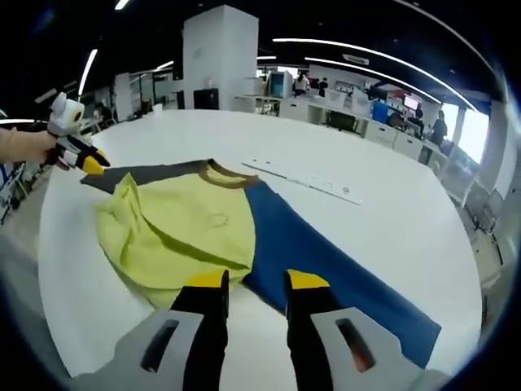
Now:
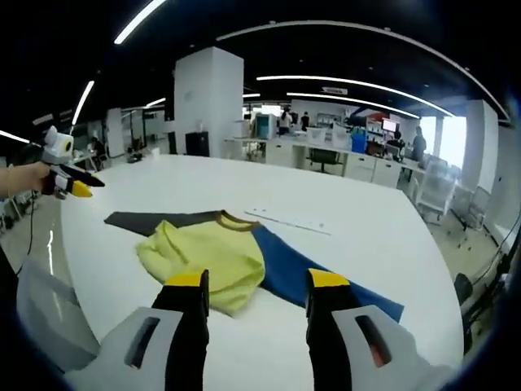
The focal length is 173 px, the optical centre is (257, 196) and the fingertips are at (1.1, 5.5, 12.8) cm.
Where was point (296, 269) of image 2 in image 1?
[300, 247]
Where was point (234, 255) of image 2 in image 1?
[212, 222]
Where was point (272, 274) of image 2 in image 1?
[264, 252]
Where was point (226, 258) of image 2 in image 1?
[201, 226]
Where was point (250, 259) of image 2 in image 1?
[234, 230]
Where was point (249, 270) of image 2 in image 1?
[231, 247]
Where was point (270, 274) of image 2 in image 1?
[261, 252]
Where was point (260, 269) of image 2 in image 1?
[247, 246]
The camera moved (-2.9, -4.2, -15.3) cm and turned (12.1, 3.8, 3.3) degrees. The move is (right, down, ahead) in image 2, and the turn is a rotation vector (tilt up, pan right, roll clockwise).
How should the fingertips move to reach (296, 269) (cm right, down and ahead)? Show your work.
Match in image 1: (300, 247)
Lens distortion: too large to triangulate
Depth by eye ~ 34.4 cm
Right of the camera ~ 8.5 cm
Down from the camera ~ 15.9 cm
From the fingertips = (right, down, depth) - fingertips = (8.5, 15.9, 34.4) - (1.1, 5.5, 12.8) = (7.4, 10.4, 21.6) cm
Between the fingers? no
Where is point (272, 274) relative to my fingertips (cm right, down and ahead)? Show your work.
Match in image 1: (264, 252)
Lens distortion: too large to triangulate
Depth by eye ~ 33.2 cm
Right of the camera ~ 3.1 cm
Down from the camera ~ 16.2 cm
From the fingertips = (right, down, depth) - fingertips = (3.1, 16.2, 33.2) - (1.1, 5.5, 12.8) = (2.0, 10.7, 20.4) cm
Between the fingers? no
